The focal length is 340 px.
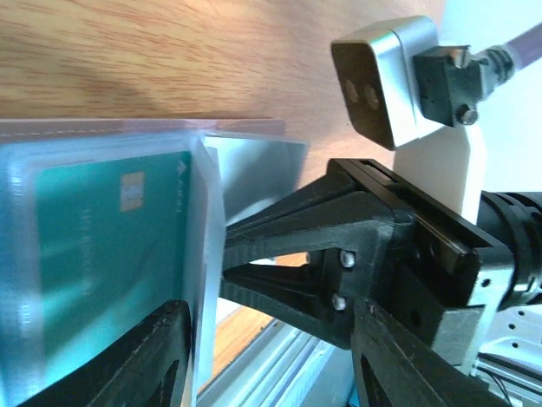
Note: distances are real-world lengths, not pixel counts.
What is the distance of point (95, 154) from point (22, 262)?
3.2 centimetres

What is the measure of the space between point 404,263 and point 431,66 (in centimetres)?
6.8

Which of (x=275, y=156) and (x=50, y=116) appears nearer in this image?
(x=50, y=116)

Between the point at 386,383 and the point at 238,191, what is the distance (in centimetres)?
9.7

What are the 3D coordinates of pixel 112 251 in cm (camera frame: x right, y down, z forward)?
(-4.9, 1.5, 10.4)

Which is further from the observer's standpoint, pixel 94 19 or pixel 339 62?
pixel 339 62

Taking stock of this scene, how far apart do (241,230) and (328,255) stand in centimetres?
3.8

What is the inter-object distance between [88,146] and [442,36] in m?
0.692

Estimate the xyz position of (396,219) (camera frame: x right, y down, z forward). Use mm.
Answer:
(45, 6, 121)

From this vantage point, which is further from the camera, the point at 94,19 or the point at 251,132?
the point at 251,132

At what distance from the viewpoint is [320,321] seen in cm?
14.0

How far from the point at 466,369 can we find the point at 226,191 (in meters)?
0.111

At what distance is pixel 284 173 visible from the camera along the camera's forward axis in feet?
0.580

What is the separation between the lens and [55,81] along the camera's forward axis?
0.271 ft

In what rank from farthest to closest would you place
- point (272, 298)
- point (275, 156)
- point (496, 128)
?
1. point (496, 128)
2. point (275, 156)
3. point (272, 298)

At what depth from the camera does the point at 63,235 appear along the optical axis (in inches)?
3.46

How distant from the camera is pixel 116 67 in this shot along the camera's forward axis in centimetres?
9.6

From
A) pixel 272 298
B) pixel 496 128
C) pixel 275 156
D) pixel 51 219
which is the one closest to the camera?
pixel 51 219

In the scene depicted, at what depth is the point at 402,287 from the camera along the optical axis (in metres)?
0.127

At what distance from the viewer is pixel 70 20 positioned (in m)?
0.082

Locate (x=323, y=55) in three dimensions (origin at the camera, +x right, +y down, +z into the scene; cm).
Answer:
(3.3, -9.2, 21.1)

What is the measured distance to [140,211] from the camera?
4.29 inches

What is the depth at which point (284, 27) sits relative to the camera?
0.538ft
